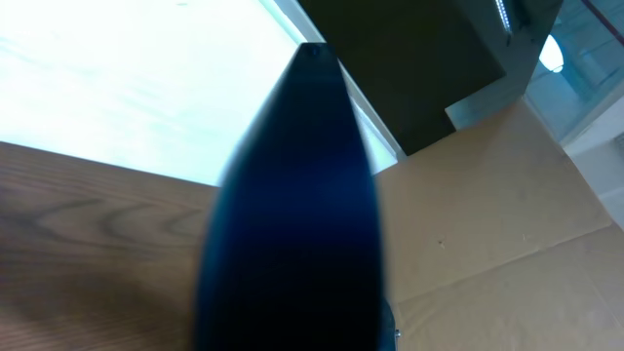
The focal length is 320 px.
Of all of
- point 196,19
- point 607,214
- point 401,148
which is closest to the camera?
point 196,19

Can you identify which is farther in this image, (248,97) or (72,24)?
(248,97)

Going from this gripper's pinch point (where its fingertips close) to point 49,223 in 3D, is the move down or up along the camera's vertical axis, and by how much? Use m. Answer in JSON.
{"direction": "down", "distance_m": 0.026}

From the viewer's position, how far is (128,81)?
382 millimetres

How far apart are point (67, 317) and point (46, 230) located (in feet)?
0.356

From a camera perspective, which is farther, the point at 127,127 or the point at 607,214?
the point at 607,214

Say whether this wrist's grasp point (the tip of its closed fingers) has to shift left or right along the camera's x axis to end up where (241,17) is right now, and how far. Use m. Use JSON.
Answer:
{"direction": "left", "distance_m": 0.084}

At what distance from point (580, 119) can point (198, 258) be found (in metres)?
2.528

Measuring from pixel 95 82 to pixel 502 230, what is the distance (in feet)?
3.233

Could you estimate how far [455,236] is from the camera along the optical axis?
3.109 feet

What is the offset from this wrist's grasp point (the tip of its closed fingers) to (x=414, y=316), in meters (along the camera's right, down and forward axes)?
(0.312, 0.401, 0.879)

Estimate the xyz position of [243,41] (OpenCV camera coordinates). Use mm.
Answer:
(-89, -169, 396)

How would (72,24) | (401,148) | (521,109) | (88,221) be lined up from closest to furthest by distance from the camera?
(72,24) → (88,221) → (521,109) → (401,148)

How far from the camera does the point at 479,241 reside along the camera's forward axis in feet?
3.008

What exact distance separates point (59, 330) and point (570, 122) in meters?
3.092

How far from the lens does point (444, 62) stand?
839mm

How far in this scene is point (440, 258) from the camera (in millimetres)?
961

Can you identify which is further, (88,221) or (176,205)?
(176,205)

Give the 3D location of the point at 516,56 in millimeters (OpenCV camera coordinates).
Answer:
(603, -358, 936)

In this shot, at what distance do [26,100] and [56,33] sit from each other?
10.4cm

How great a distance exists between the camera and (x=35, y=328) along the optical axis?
1.097 feet

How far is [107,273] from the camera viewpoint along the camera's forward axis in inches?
16.72

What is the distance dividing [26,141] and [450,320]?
3.432 feet

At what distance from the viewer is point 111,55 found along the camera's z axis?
343 mm

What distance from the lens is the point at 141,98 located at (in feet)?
1.362

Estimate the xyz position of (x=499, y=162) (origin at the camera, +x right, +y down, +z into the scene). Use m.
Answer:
(0.539, -0.040, 0.914)

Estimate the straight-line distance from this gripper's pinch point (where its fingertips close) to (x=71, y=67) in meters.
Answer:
0.388
